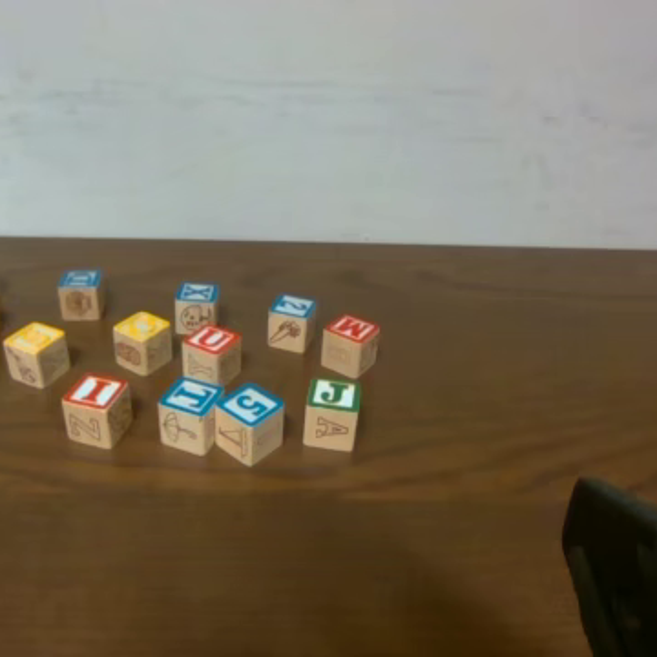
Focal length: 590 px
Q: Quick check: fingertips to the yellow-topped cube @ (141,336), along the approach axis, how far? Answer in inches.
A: 11.4 in forward.
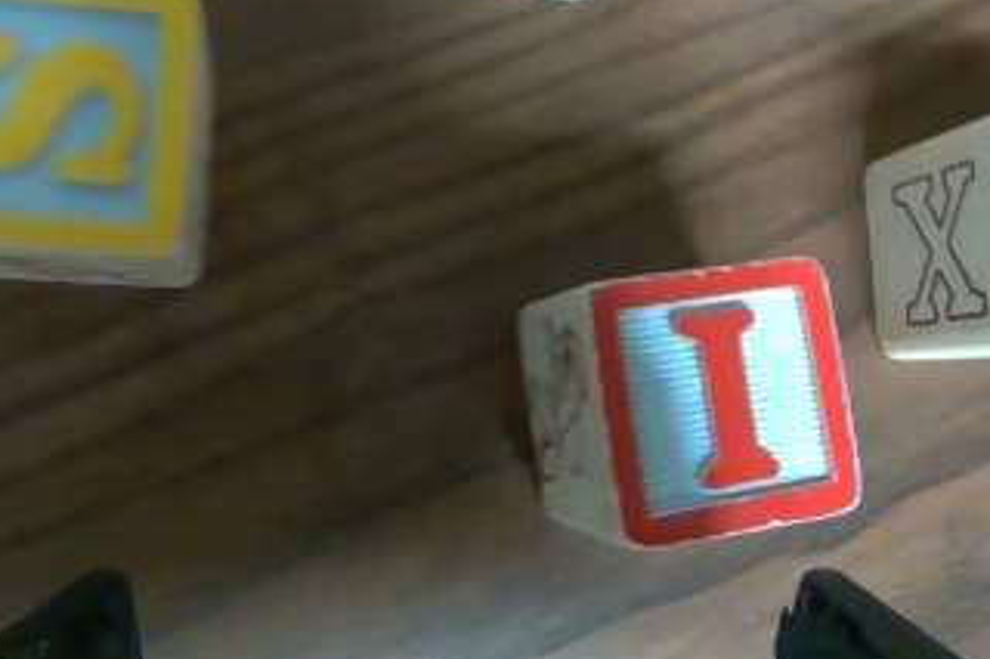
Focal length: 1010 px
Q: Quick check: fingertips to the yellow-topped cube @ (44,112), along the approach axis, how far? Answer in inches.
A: 1.1 in forward.
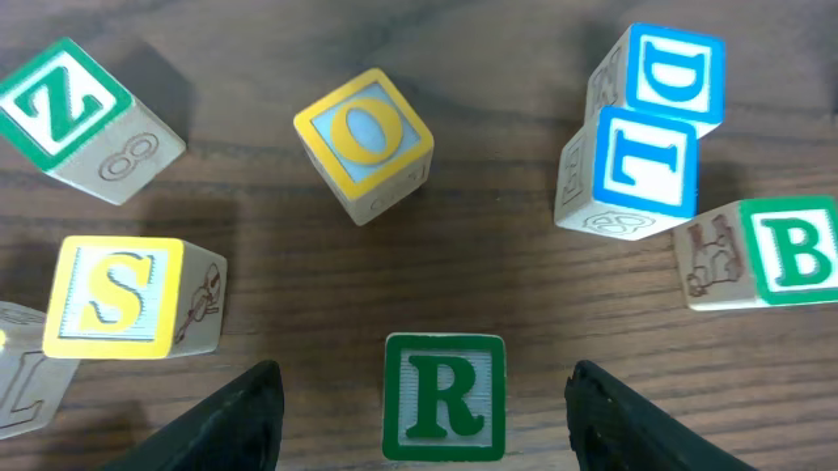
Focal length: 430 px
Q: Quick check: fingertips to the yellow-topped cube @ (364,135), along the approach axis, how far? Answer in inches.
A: 1.8 in forward.
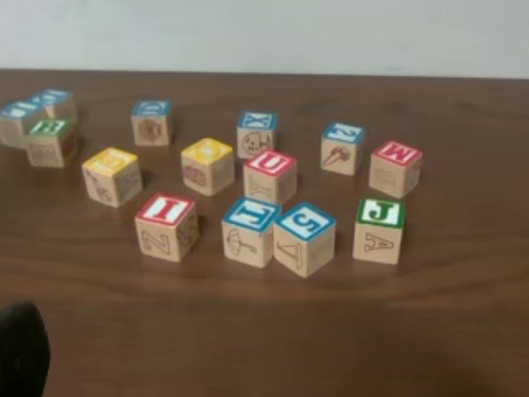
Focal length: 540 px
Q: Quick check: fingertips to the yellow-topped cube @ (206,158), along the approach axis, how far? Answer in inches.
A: 11.4 in forward.
